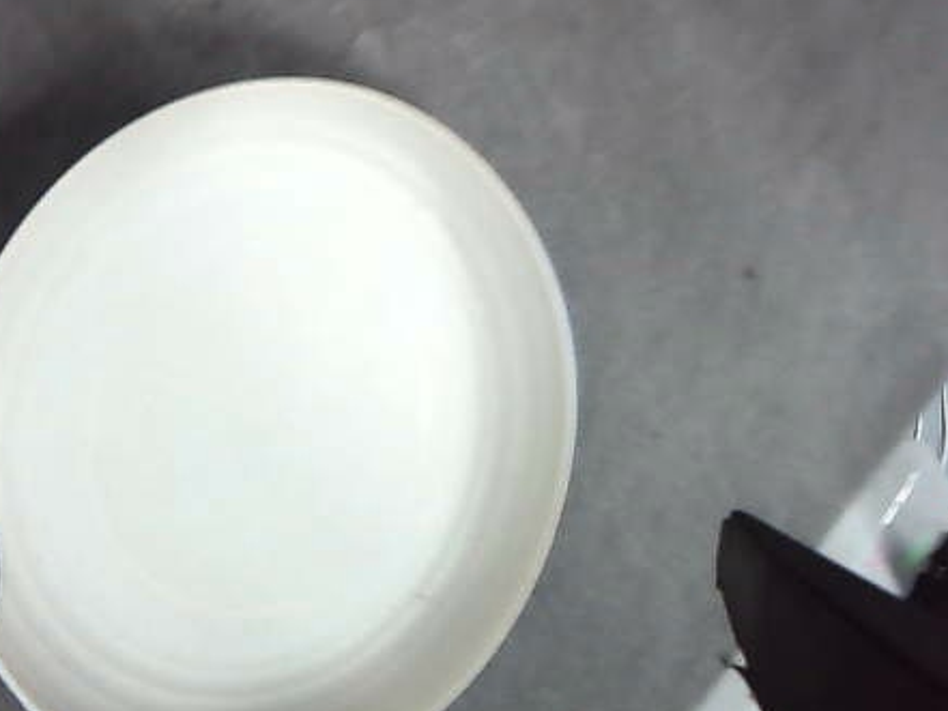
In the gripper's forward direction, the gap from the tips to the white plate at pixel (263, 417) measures 16.4 centimetres.
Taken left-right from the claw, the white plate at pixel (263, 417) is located 3.2 centimetres left.
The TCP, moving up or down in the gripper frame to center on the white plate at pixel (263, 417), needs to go 6.5 centimetres down.
